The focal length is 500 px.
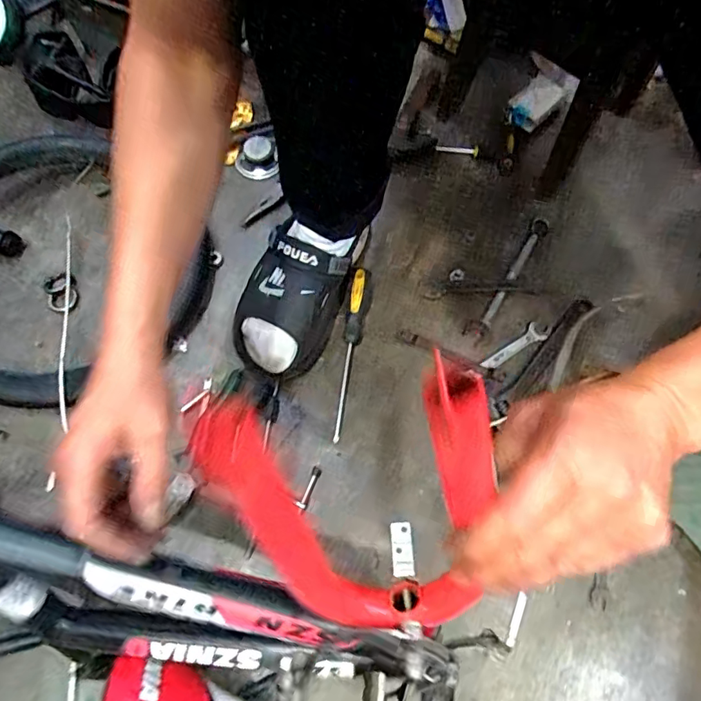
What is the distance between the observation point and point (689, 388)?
28.4 centimetres

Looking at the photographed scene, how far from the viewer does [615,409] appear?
0.896 feet

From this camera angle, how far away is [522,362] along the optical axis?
2.065 ft

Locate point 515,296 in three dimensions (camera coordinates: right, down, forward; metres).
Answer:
(0.218, -0.071, 0.665)

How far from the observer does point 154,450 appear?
1.130 feet

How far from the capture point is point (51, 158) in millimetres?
727

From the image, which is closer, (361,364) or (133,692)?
(133,692)

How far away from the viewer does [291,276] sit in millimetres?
588

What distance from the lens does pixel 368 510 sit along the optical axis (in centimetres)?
57.8

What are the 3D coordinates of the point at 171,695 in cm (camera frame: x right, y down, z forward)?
(-15.3, 29.5, 43.0)

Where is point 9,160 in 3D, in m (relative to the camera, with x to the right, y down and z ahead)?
(-0.472, -0.263, 0.697)

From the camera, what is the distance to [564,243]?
0.70 meters

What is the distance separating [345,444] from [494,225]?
36.8 centimetres

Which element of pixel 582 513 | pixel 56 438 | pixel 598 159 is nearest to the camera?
pixel 582 513

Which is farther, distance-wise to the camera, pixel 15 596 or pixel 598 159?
pixel 598 159

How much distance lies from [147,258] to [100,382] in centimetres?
9.6

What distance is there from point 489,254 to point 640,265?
8.06 inches

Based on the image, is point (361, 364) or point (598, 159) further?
point (598, 159)

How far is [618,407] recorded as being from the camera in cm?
27.4

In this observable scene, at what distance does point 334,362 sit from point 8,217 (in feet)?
1.62

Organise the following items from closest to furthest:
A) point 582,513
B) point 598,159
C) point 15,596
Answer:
point 582,513 → point 15,596 → point 598,159

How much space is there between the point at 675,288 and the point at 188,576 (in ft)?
2.21

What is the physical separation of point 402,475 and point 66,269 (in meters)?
0.52
